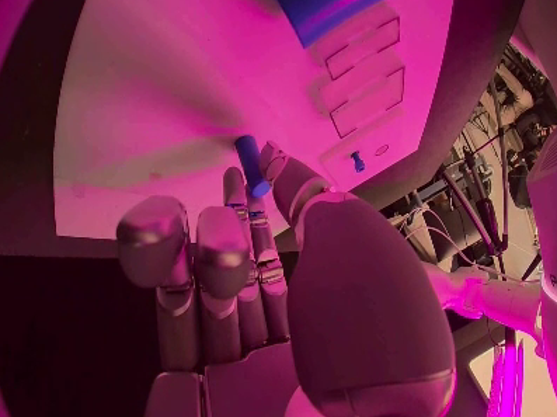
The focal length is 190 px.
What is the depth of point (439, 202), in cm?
128.5
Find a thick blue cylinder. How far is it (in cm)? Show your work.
Position in the image: (246, 146)
Edge pixels: (243, 137), (262, 194)
Apparent size = √((262 - 243)² + (194 - 137)²) = 60 px
Actual size ≈ 4.0 cm
Distance = focal length · actual size / apparent size = 190 · 4.0 / 60 = 12.7 cm
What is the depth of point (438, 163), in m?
0.47
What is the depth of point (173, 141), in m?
0.11
